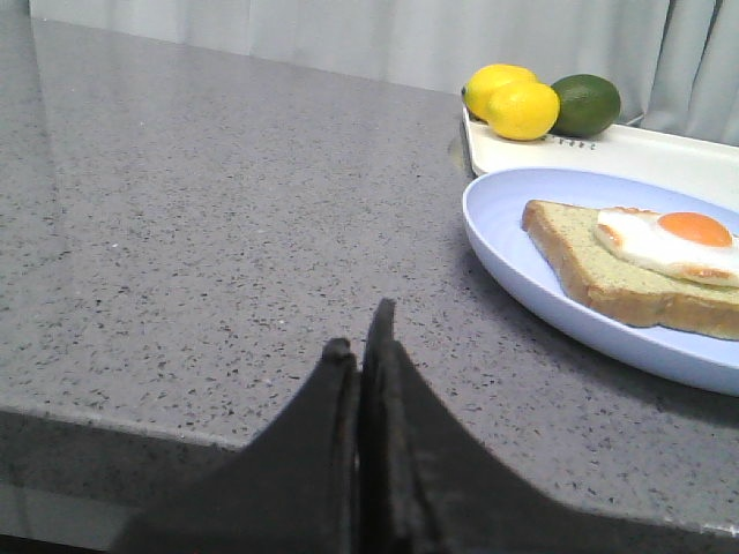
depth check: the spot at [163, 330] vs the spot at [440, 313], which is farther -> the spot at [440, 313]
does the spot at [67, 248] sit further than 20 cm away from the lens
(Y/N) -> Y
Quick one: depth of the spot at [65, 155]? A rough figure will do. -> approx. 37 cm
